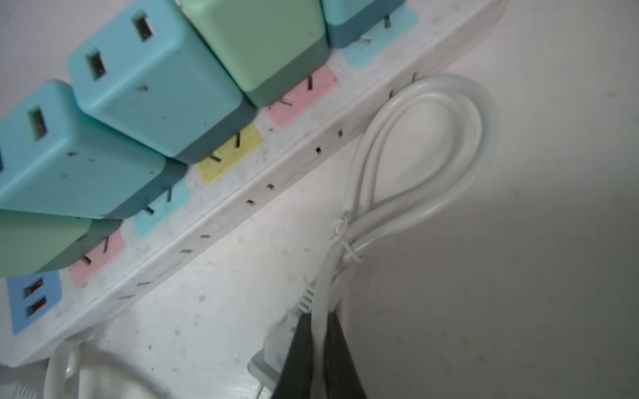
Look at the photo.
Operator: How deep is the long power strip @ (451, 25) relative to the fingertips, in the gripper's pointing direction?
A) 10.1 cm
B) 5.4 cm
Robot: B)
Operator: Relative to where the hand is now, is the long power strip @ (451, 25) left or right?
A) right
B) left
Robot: A)
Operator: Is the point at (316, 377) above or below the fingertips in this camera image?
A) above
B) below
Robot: B)
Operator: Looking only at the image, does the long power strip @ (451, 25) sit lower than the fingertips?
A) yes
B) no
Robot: B)
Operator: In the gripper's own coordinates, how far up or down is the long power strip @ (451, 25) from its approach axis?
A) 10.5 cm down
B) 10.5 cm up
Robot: B)
